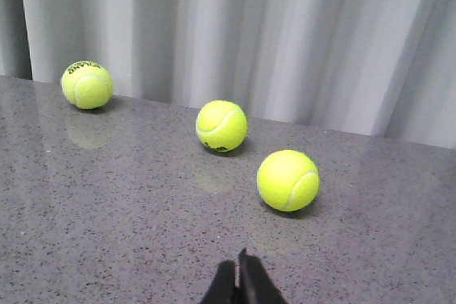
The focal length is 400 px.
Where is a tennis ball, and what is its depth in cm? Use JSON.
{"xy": [87, 84], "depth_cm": 54.0}
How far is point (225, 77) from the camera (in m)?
0.63
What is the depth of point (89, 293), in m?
0.31
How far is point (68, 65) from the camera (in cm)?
64.5
